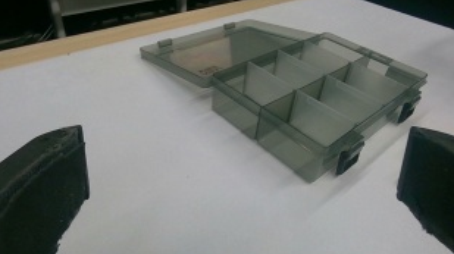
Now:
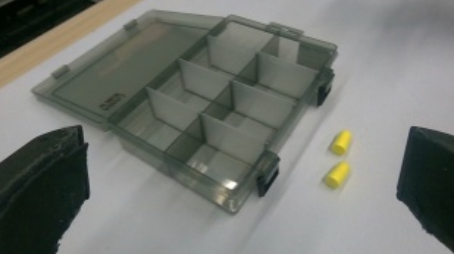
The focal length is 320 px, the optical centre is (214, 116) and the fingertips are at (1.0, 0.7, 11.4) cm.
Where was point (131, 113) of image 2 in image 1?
[231, 80]
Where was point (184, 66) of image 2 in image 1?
[281, 57]
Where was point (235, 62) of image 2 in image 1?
[329, 64]
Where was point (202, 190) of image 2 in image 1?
[284, 153]
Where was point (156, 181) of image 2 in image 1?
[238, 140]
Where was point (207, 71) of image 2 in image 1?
[303, 63]
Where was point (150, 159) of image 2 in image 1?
[239, 119]
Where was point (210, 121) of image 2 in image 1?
[304, 98]
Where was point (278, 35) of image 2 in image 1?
[368, 57]
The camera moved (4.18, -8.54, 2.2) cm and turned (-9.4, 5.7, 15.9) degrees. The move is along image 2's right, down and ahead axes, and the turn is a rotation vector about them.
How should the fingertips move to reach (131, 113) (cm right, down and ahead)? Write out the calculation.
Same point in image 1: (231, 80)
Lens distortion: small
Corrected for the turn = (231, 80) rotated by (9.4, -5.7, -15.9) degrees = (181, 27)
Parallax in y = 27 − 113 = -86 px
Pixels from centre = 27 − 116 = -89 px
Depth = (focal length × move down − pixels from centre × move ahead) / parallax = (320 × (-8.54) − (-89) × 2.2) / (-86) = (-2732.8 − (-195.8)) / (-86) = -2537 / (-86) = 29.5 cm
Right of the camera = (x − centre x) × depth / focal length = (131 − 214) × 29.5 / 320 = -7.7 cm
Down from the camera = (y − centre y) × depth / focal length = (113 − 116) × 29.5 / 320 = -0.3 cm
Offset = (right, down, depth) − fingertips = (-7.7, -0.3, 29.5) − (1.0, 0.7, 11.4) = (-8.7, -1.0, 18.1) cm
Between the fingers? no
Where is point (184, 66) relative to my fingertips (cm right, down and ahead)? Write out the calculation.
Same point in image 1: (281, 57)
Lens distortion: small
Corrected for the turn = (281, 57) rotated by (9.4, -5.7, -15.9) degrees = (224, -10)
Parallax in y = -10 − 66 = -76 px
Pixels from centre = -10 − 116 = -126 px
Depth = (focal length × move down − pixels from centre × move ahead) / parallax = (320 × (-8.54) − (-126) × 2.2) / (-76) = (-2732.8 − (-277.2)) / (-76) = -2455.6 / (-76) = 32.3 cm
Right of the camera = (x − centre x) × depth / focal length = (184 − 214) × 32.3 / 320 = -3.0 cm
Down from the camera = (y − centre y) × depth / focal length = (66 − 116) × 32.3 / 320 = -5.0 cm
Offset = (right, down, depth) − fingertips = (-3.0, -5.0, 32.3) − (1.0, 0.7, 11.4) = (-4.0, -5.7, 20.9) cm
Between the fingers? no
